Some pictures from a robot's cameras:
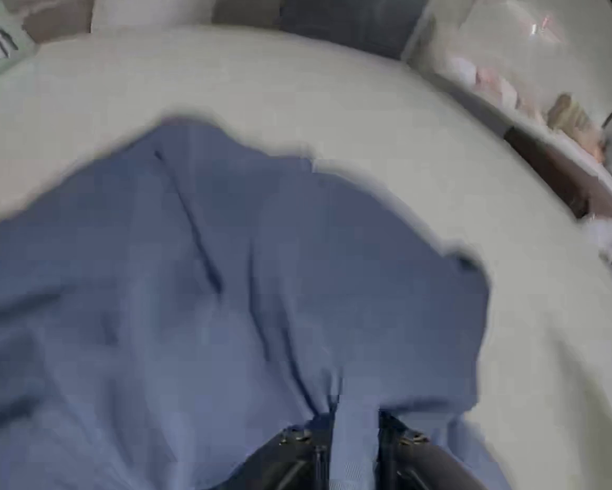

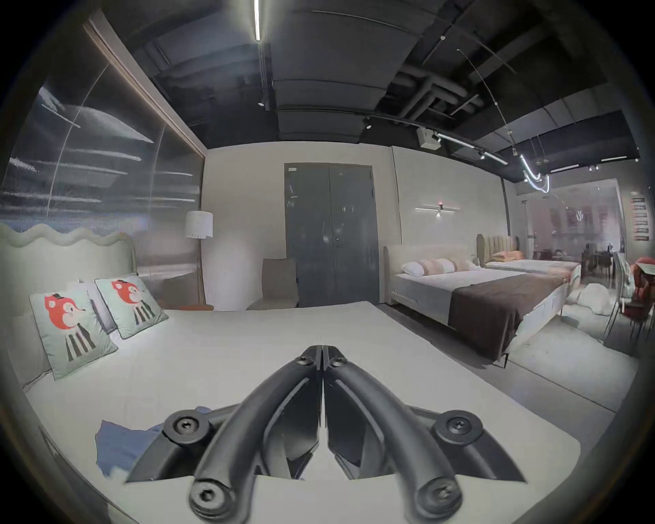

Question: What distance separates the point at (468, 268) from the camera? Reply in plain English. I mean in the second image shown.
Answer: 2.68 m or so.

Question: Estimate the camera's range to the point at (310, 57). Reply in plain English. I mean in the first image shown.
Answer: Roughly 0.65 m.

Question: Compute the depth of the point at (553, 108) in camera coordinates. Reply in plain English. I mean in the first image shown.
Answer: Its depth is about 2.96 m.

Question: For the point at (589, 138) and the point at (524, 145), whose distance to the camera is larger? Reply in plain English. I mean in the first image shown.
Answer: The point at (589, 138) is farther.

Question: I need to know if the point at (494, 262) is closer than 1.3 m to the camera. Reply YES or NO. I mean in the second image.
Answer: NO

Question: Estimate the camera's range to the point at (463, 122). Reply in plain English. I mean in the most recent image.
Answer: Its depth is about 2.68 m.

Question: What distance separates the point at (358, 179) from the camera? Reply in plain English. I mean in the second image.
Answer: The point at (358, 179) sits about 2.98 m away.

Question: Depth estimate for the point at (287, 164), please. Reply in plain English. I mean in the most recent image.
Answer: Its depth is about 2.80 m.

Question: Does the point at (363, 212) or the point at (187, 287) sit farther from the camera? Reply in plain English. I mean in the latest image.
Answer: The point at (363, 212) is further.

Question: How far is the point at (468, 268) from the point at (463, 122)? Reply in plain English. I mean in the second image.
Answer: My estimate is 3.06 m.

